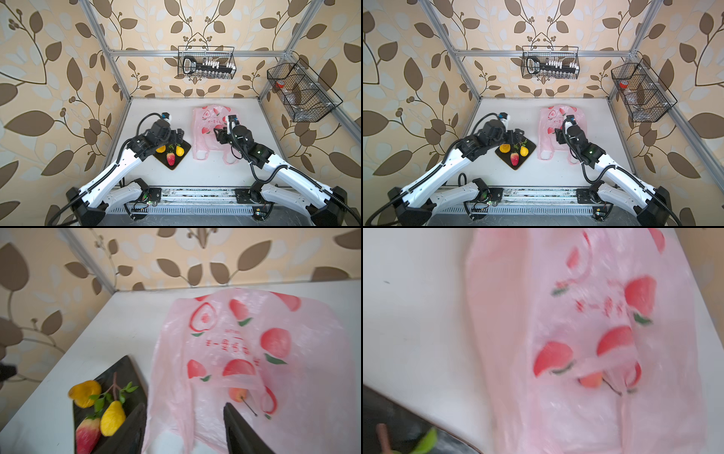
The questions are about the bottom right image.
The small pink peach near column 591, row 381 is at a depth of 17 inches.
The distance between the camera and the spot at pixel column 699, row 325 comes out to 27 inches.
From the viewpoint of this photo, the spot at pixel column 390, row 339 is 13 inches away.
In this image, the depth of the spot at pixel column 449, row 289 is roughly 16 inches.
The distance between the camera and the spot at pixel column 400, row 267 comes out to 14 inches.
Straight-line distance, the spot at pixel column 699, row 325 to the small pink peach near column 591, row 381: 14 inches.
